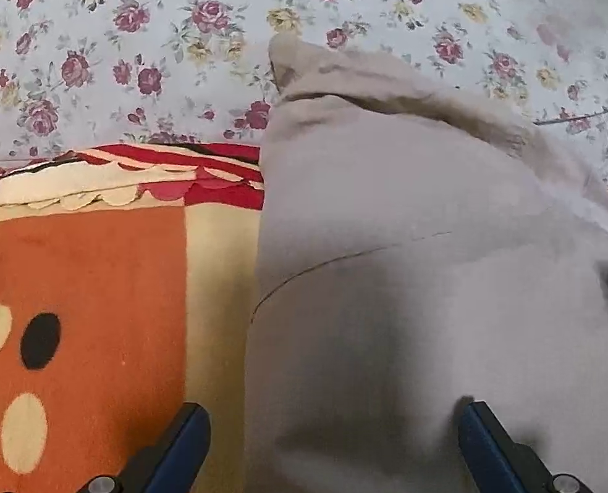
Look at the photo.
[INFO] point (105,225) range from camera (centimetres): 22
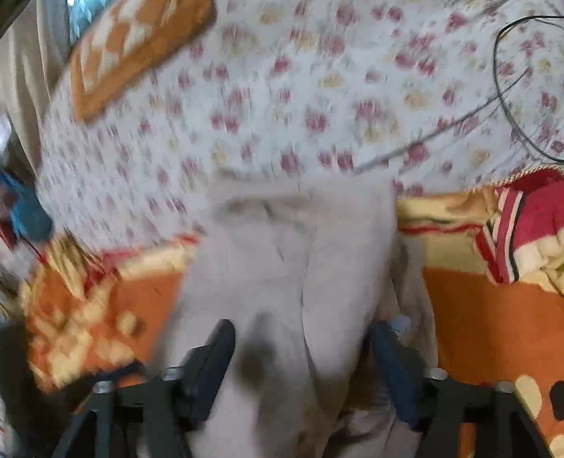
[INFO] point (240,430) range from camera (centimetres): 10
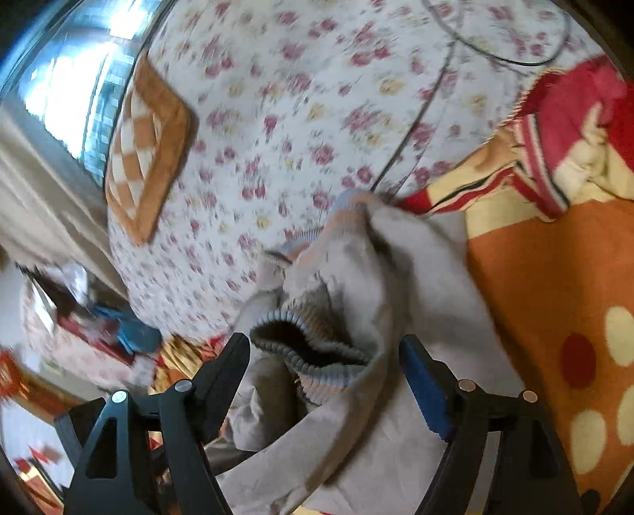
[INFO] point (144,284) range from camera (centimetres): 65
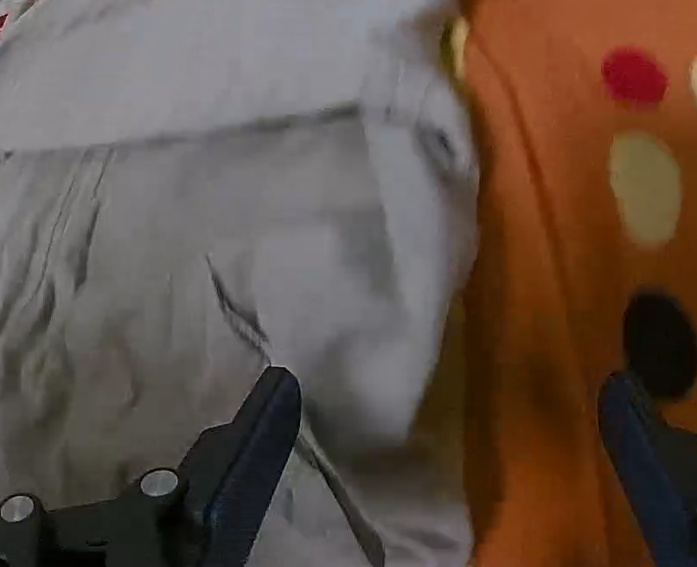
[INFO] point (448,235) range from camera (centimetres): 15
